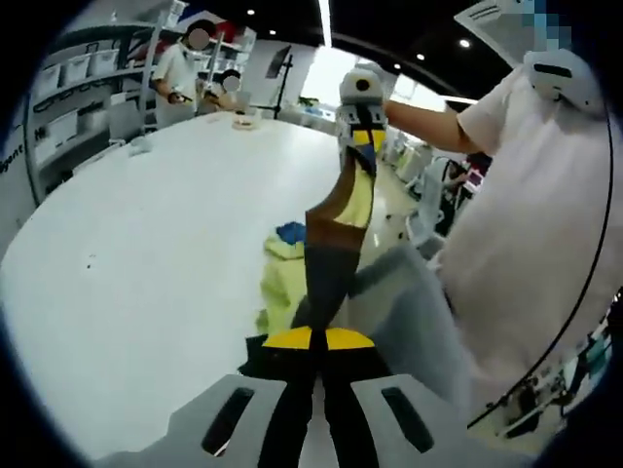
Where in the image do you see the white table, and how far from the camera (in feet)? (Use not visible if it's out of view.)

(146, 254), 1.1 feet

